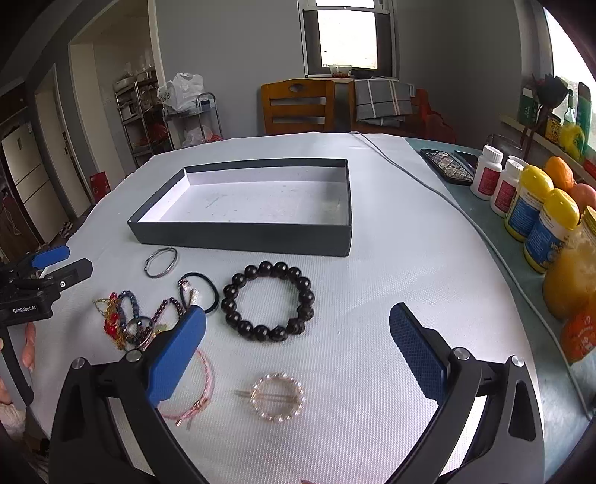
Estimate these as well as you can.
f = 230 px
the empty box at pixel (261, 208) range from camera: 31 centimetres.
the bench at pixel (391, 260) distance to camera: 23 centimetres.
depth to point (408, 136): 98 centimetres.
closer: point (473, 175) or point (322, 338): Point (322, 338).
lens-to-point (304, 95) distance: 104 centimetres.
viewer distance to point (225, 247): 25 centimetres.
